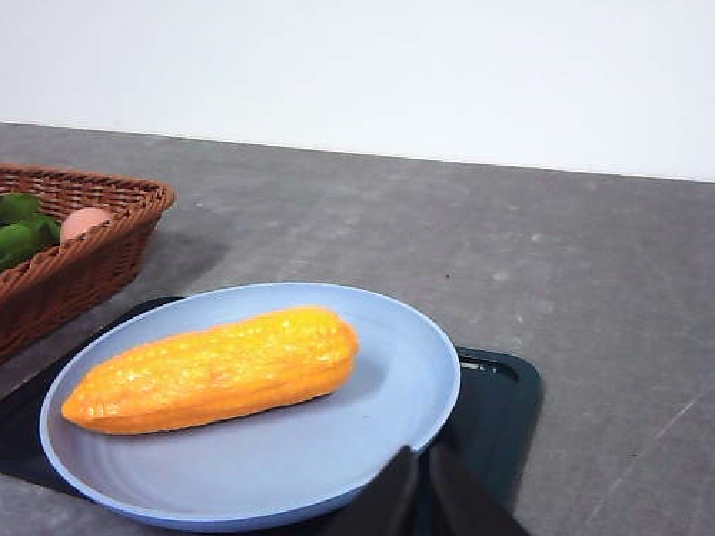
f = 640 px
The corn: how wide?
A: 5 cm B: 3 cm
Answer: A
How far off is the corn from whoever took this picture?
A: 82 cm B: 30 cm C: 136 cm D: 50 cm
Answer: B
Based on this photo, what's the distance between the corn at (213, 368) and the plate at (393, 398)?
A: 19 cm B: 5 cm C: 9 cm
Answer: C
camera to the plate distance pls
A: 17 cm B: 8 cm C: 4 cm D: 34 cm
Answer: D
